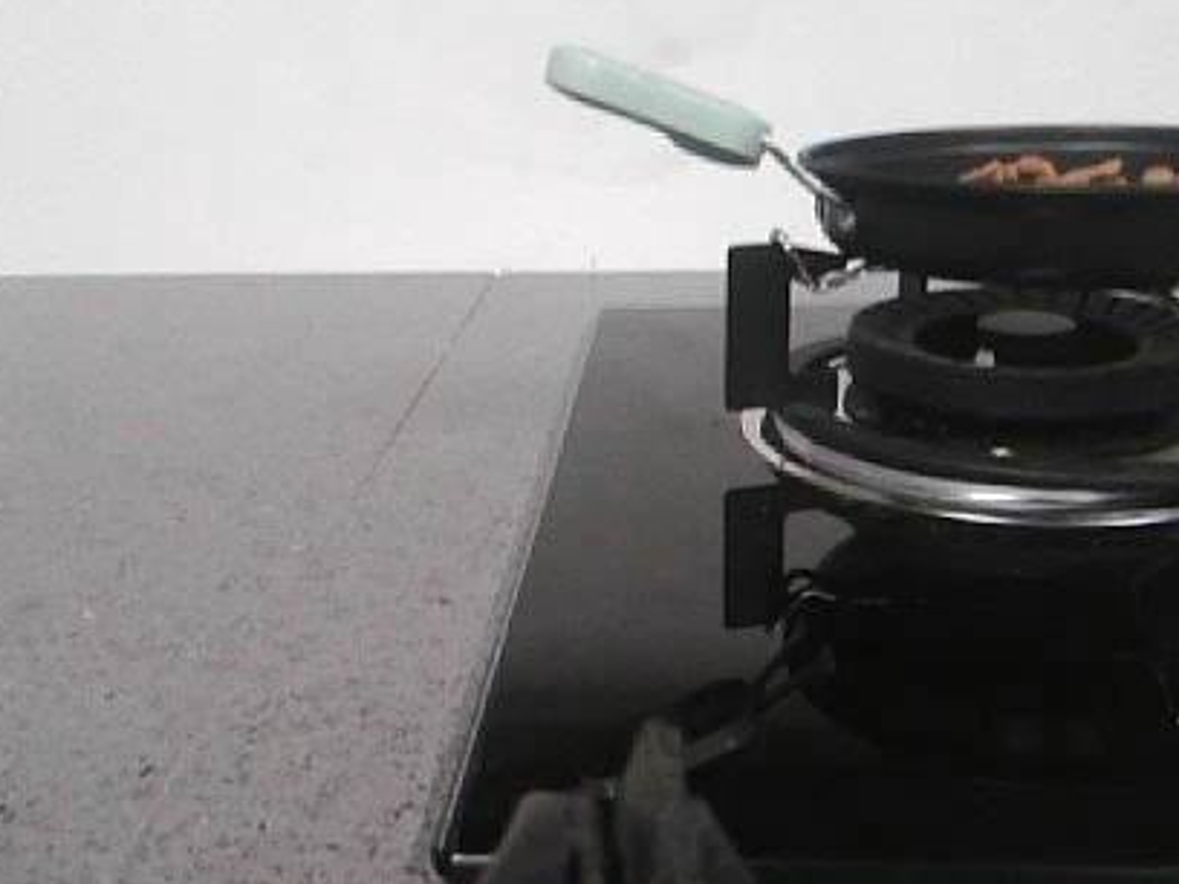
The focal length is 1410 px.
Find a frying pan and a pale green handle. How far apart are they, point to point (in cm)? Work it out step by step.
Frying pan: at (894, 197), depth ≈ 37.3 cm
Pale green handle: at (715, 125), depth ≈ 39.0 cm
Difference in the image plane ≈ 5.2 cm
Depth difference = 39.0 - 37.3 = 1.7 cm
Straight-line distance = sqrt(difference in the image plane^2 + depth difference^2) = sqrt(5.2^2 + 1.7^2) = 5.5 cm
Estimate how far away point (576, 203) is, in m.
0.711
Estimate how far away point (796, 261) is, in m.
0.416
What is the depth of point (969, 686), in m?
0.310
